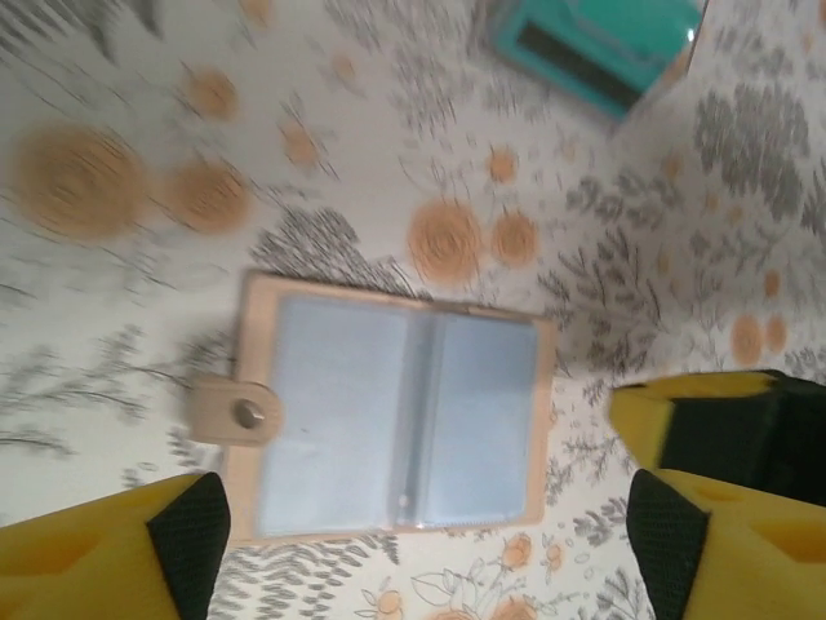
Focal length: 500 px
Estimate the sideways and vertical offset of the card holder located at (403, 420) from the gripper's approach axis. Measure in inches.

0.3 inches left, then 2.7 inches down

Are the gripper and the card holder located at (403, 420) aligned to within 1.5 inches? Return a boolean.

false

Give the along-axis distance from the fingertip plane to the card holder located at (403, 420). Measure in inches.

about 4.3 inches

